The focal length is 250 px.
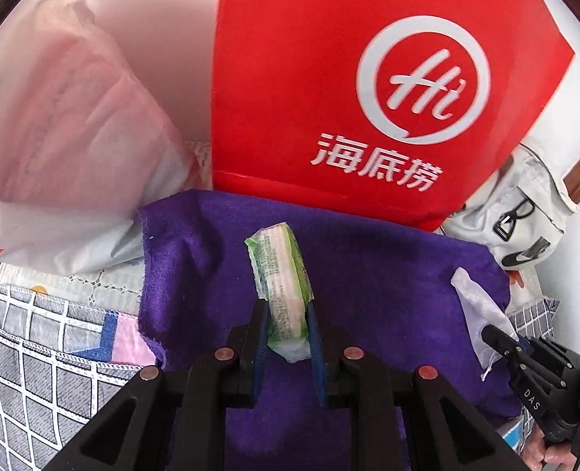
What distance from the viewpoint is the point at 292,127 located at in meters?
0.133

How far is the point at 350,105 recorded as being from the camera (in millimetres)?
118

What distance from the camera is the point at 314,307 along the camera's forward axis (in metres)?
0.105

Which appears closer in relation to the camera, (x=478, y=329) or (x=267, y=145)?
(x=267, y=145)

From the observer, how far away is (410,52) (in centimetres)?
8.5

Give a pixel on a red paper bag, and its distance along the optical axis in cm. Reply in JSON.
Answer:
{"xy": [370, 86], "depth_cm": 10.6}

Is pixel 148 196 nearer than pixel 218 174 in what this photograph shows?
Yes

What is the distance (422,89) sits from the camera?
0.103m

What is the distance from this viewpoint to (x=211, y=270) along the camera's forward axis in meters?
0.165

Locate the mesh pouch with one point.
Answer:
(477,310)

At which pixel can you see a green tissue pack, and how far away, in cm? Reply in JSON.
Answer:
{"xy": [280, 275], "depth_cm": 11.5}

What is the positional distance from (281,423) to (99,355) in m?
0.137

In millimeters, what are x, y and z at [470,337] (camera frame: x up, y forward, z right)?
(-104, 190, 189)

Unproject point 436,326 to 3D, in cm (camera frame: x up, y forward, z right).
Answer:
(-8.6, 19.3, 14.1)

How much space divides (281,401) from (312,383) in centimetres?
2.6

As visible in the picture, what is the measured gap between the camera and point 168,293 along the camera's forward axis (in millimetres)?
130

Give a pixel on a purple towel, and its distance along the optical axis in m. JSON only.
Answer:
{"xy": [378, 287], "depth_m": 0.200}

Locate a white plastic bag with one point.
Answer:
(62,137)

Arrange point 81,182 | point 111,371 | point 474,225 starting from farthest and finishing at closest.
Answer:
point 474,225
point 111,371
point 81,182

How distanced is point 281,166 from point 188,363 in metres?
0.137

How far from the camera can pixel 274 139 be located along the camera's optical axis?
0.464 ft

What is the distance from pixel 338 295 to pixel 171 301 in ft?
0.405
